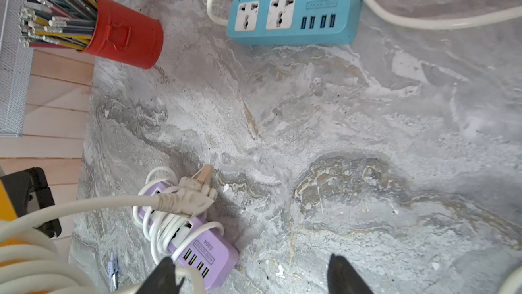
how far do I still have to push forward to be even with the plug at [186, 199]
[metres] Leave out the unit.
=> 0.208
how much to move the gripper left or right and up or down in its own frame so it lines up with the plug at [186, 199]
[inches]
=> left by 3.7, then down by 6.1
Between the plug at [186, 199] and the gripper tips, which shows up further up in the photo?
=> the plug at [186, 199]
